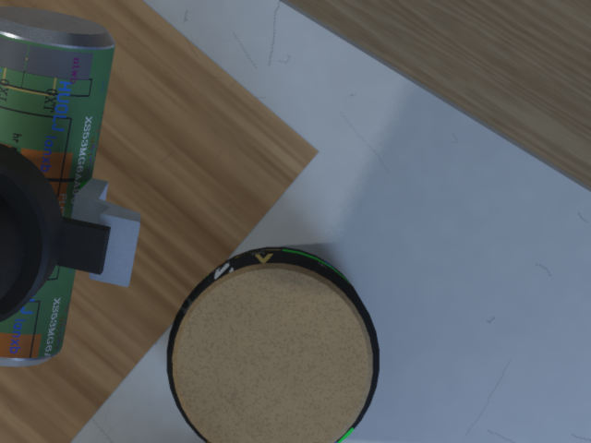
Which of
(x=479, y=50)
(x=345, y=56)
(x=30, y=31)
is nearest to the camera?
(x=30, y=31)

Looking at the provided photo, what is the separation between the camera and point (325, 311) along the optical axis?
2.708 feet

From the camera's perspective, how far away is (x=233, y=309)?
82.6 cm

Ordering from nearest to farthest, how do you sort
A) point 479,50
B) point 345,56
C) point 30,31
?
point 30,31
point 345,56
point 479,50

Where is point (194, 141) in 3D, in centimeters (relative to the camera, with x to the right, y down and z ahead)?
(-4.7, -3.7, 95.6)

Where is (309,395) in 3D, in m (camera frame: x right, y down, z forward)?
(0.006, 0.069, 0.826)

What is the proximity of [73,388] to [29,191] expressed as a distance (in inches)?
10.10

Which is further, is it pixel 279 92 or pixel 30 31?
pixel 279 92

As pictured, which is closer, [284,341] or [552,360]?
[284,341]

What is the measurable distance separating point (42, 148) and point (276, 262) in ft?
0.37

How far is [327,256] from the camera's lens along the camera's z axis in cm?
95.7

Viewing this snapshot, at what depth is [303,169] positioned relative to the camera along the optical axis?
0.96 meters

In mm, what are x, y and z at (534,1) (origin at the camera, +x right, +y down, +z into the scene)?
(208, -192, 1806)

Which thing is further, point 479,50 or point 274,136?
point 479,50

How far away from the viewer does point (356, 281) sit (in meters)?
0.96

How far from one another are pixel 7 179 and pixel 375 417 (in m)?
0.30

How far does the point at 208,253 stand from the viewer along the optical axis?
3.140 ft

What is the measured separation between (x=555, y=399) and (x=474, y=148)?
12.2cm

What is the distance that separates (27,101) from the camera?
78.0 cm

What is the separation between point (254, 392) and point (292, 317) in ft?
0.11

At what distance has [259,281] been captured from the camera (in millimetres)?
825

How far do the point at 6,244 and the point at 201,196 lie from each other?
0.27 meters

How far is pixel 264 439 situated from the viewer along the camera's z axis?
826 millimetres
